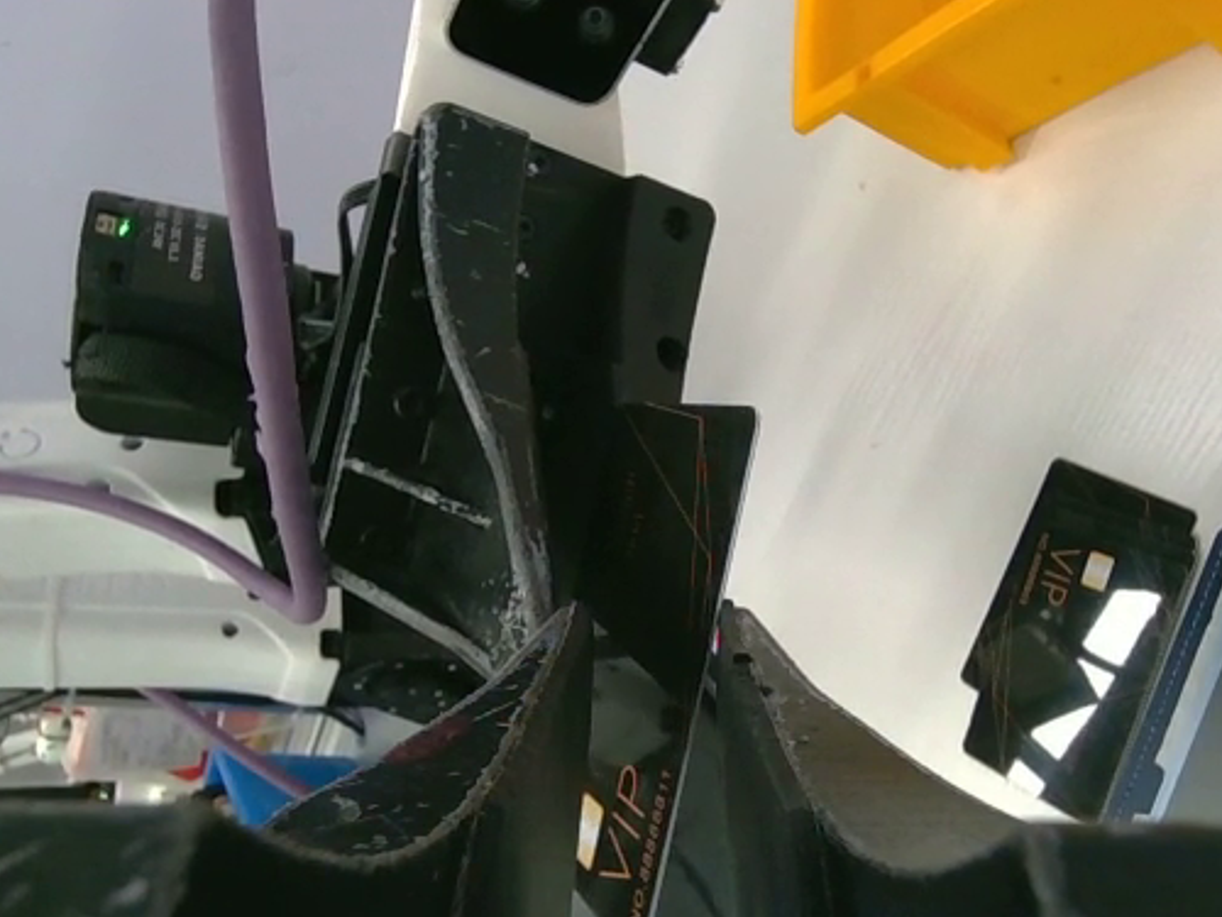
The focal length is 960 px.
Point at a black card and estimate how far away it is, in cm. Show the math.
Pixel: (1059, 668)
Edge pixels: (1015, 782), (1130, 488)
Apparent size = √((1130 − 1015)² + (782 − 488)²) = 316 px
Real size ≈ 10.2 cm
Depth = focal length × real size ÷ apparent size = 960 × 10.2 ÷ 316 = 31.0 cm
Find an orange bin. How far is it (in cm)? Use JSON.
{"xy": [956, 25], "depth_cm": 28.4}
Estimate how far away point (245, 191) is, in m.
0.160
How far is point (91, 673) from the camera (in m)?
0.398
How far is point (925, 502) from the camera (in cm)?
36.6
